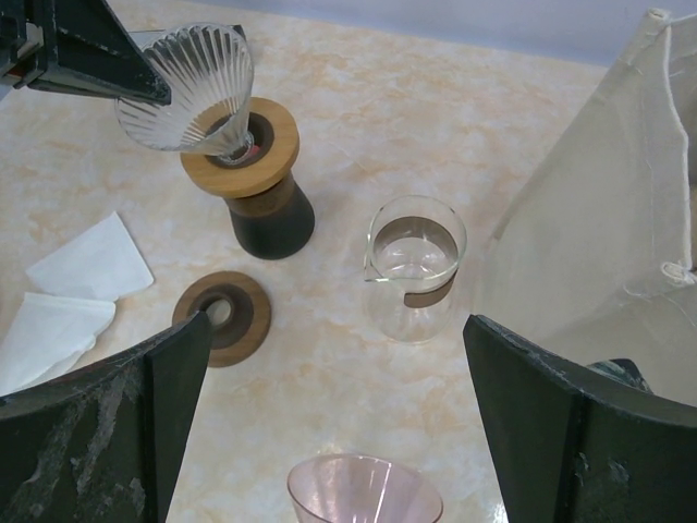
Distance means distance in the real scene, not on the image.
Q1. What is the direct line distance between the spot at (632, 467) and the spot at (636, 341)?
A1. 7.8in.

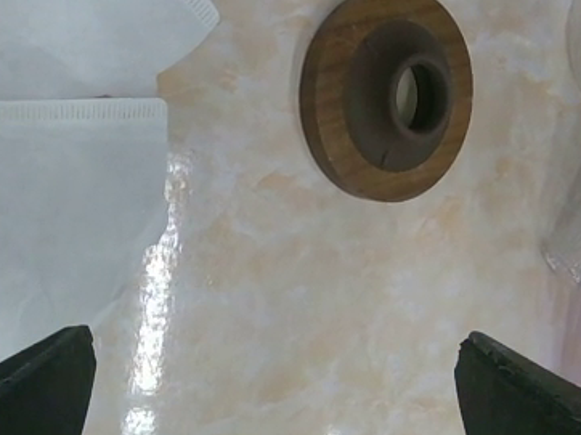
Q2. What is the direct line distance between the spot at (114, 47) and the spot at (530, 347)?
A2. 12.7in.

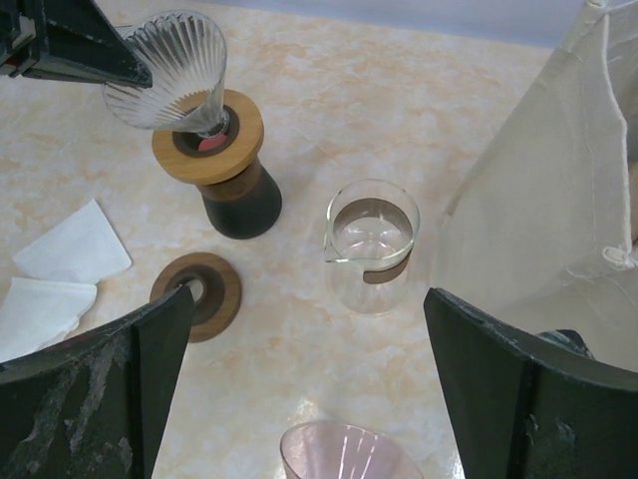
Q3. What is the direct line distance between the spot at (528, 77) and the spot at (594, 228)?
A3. 17.0in.

